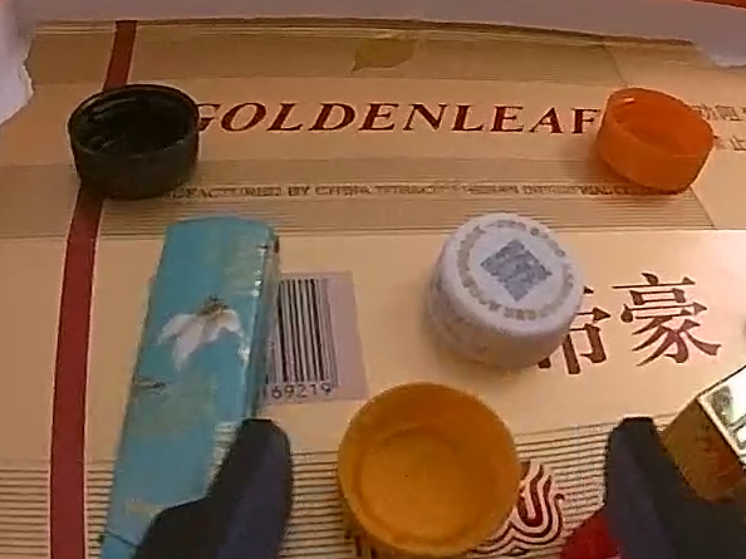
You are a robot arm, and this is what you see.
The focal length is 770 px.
Tell me the width of the white cap at (508,287) in the real world.
roughly 1.1 in
Let me know the depth of the orange cap at (653,138).
roughly 8.0 in
Compute the depth of the white cap at (508,287) in camera coordinates.
roughly 5.8 in
Quick check: how far is the white cap at (508,287) from the orange cap at (653,138)?
roughly 3.1 in
